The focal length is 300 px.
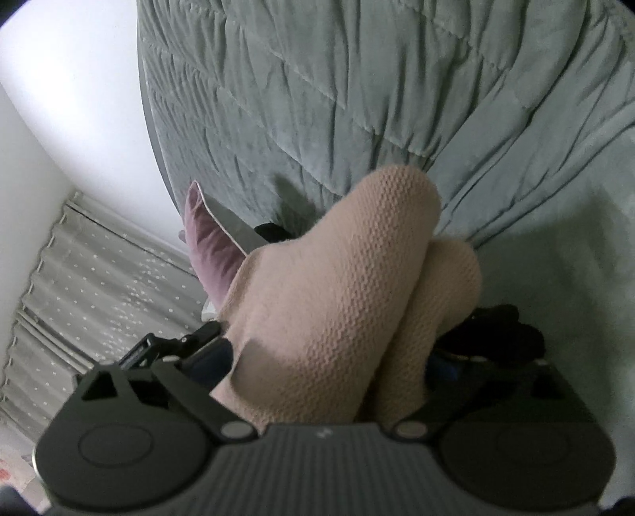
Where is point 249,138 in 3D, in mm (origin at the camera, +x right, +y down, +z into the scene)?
(-113, -200, 455)

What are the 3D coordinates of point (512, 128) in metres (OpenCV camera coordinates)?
(0.161, -0.110, 0.190)

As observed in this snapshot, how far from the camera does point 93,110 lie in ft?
2.859

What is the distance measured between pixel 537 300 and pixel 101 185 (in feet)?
8.254

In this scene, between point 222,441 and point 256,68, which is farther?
point 256,68

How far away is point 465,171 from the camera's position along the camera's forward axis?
258 millimetres

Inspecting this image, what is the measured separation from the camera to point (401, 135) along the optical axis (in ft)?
0.895

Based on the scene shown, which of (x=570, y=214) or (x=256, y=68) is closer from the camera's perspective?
(x=570, y=214)

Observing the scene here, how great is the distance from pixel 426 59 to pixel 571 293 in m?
0.212

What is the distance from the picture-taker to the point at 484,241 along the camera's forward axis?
268 millimetres

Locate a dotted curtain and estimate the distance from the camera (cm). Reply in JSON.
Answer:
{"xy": [79, 286], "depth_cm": 216.4}

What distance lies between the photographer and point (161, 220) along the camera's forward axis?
6.303 feet

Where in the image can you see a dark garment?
[496, 337]

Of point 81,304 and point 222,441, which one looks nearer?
point 222,441

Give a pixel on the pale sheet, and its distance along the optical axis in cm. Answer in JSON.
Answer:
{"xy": [556, 258], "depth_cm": 18.0}

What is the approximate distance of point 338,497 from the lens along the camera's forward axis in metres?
0.036

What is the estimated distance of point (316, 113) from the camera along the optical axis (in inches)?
12.27

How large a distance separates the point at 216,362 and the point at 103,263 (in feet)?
9.789

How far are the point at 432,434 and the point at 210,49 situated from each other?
1.563 ft

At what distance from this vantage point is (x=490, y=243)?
0.262 metres
